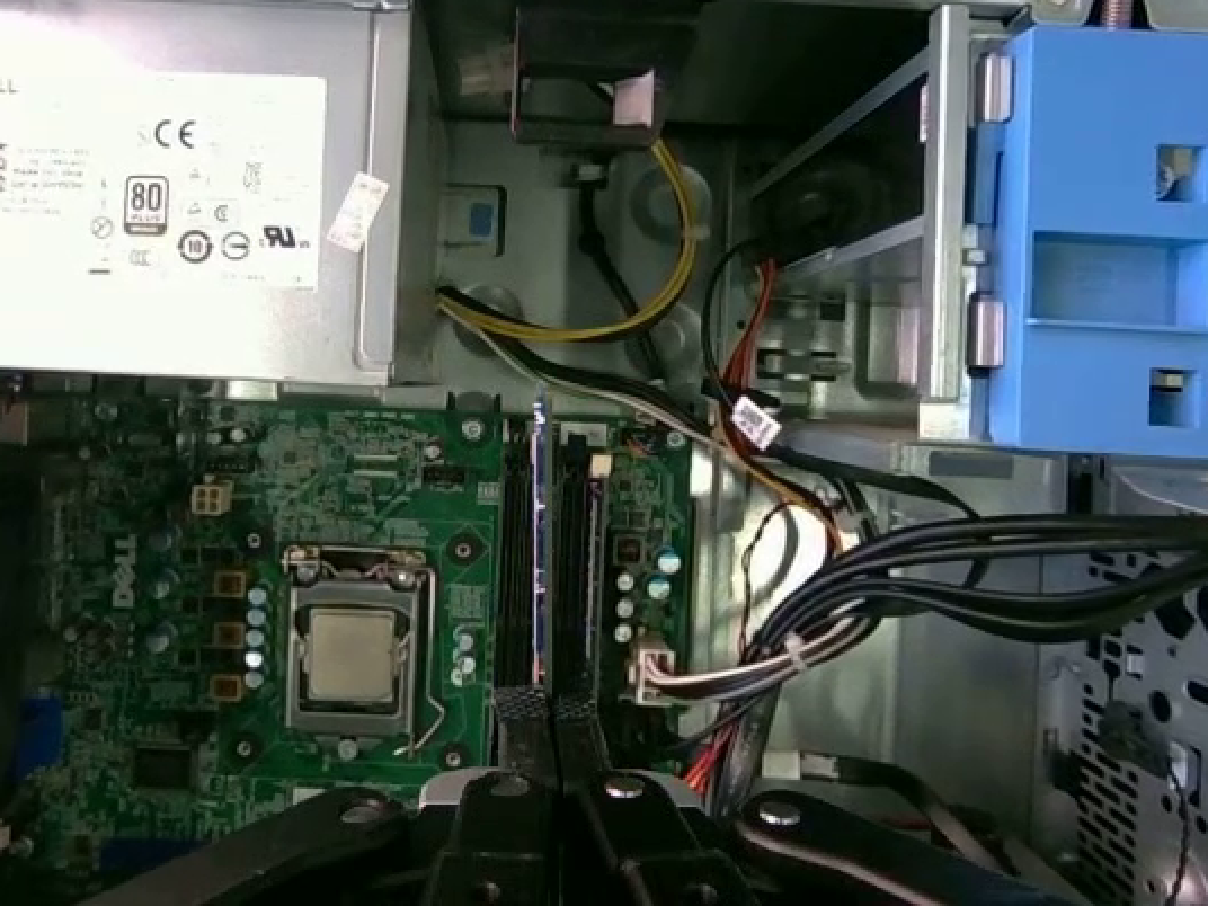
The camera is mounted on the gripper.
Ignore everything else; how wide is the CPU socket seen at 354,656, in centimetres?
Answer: Around 4.5 cm
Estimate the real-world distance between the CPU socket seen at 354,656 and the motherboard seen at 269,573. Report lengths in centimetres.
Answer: Around 4.2 cm
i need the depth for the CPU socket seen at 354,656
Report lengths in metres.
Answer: Around 0.313 m
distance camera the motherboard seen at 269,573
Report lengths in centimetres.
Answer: Around 31.8 cm
